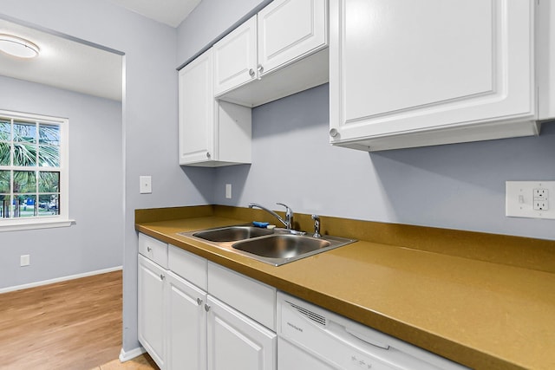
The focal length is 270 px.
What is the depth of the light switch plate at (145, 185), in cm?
198.0
